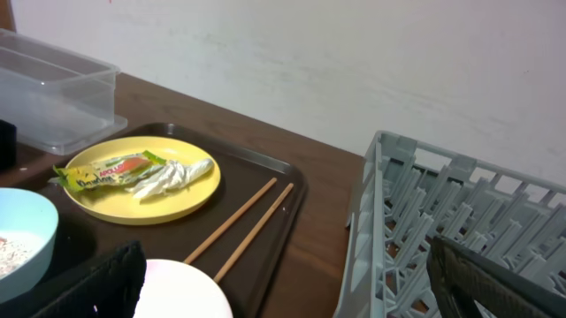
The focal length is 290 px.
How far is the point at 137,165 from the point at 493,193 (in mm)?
535

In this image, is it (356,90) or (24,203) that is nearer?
(24,203)

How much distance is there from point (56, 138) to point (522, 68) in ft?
2.34

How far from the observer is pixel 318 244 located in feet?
1.17

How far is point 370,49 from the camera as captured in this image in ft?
1.72

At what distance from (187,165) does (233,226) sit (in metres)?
0.13

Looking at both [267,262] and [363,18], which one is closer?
[267,262]

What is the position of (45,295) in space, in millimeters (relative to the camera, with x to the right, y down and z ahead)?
(-50, 29, 60)

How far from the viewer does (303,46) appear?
56.2 cm

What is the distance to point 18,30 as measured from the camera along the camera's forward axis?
813 millimetres

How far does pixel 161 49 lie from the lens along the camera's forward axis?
2.215 ft

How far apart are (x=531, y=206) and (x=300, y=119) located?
1.383 feet

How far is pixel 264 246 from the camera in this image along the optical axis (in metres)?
0.33

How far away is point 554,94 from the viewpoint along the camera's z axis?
459 mm

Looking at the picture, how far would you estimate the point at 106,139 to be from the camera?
0.45 meters

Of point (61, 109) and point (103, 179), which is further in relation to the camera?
point (61, 109)

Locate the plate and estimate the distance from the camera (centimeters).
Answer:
[141,199], 34.7 centimeters

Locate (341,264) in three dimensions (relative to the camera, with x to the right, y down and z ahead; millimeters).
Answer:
(72, 125, 336)
